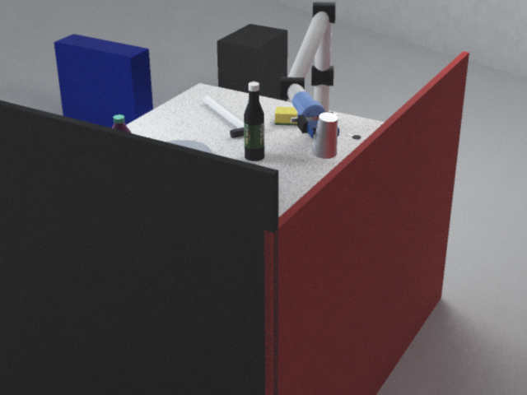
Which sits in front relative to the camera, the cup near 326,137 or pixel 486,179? The cup near 326,137 is closer.
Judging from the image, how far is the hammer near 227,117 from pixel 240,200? The distance is about 1.16 m.
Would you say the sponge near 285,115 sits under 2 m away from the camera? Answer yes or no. No.
